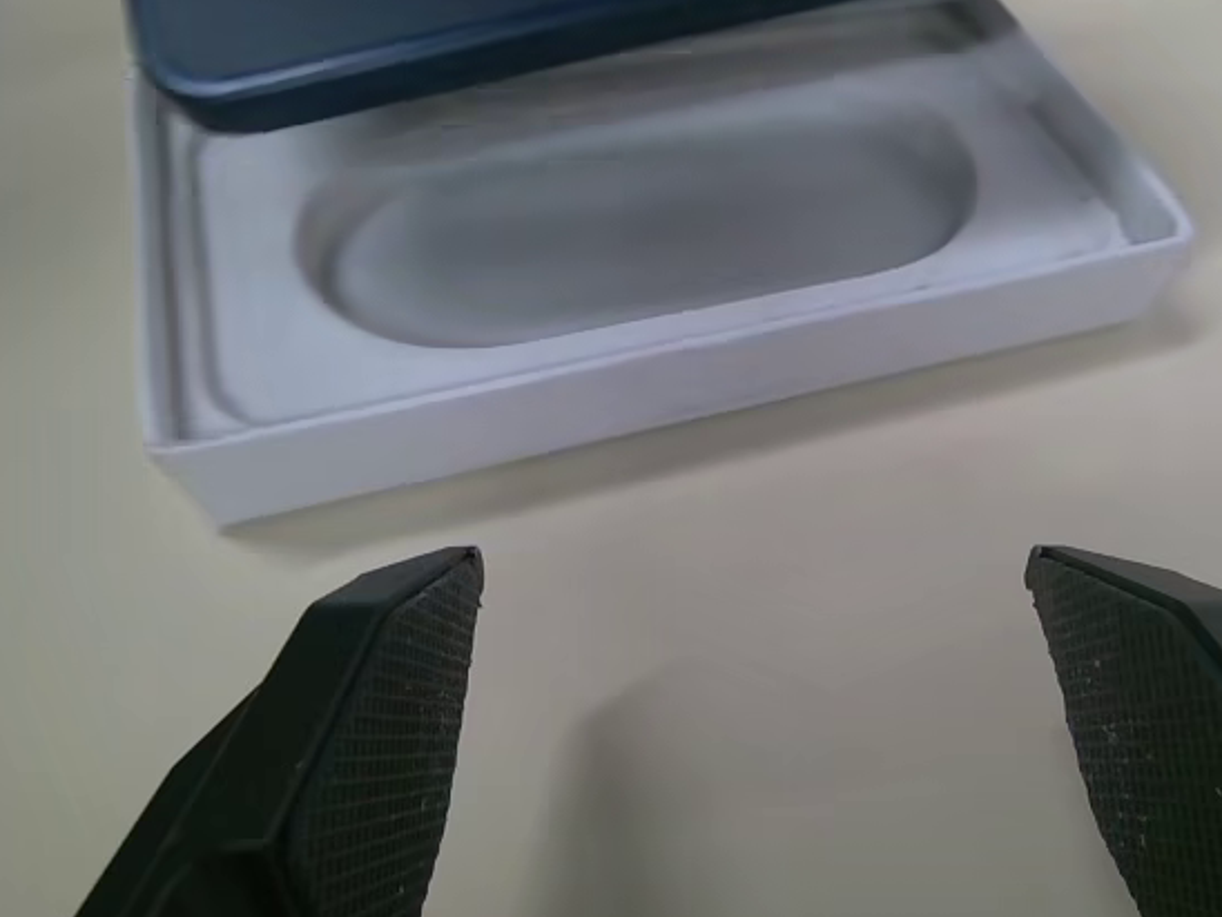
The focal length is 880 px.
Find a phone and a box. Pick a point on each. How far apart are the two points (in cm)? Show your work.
Phone: at (491, 41), depth ≈ 11.8 cm
Box: at (645, 409), depth ≈ 15.3 cm
Offset in the image plane ≈ 4.9 cm
Depth offset = 15.3 - 11.8 = 3.5 cm
Straight-line distance = √(offset in the image plane² + depth offset²) = √(4.9² + 3.5²) = 6.0 cm
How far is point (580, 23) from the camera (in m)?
0.119
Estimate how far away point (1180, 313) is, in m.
0.176
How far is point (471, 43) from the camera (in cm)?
11.7
